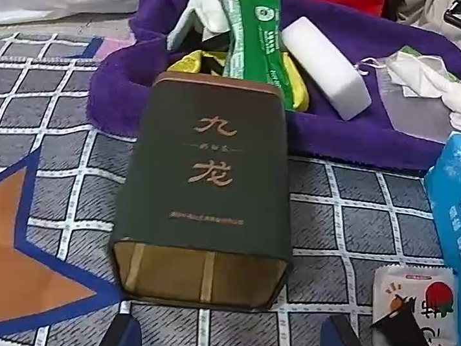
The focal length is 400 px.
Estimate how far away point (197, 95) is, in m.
0.21
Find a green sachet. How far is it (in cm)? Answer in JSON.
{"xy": [257, 45], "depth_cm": 27.9}
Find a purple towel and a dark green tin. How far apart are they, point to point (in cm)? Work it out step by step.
Purple towel: pixel (367, 142), depth: about 26.4 cm
Dark green tin: pixel (205, 194), depth: about 17.4 cm
Offset in the image plane: about 11.5 cm
Depth offset = 26.4 - 17.4 = 9.0 cm
Distance = sqrt(offset in the image plane^2 + depth offset^2) = sqrt(11.5^2 + 9.0^2) = 14.6 cm
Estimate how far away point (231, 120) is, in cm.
20.4
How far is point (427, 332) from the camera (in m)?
0.21
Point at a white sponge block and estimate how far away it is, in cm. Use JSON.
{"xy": [328, 67], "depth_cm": 27.6}
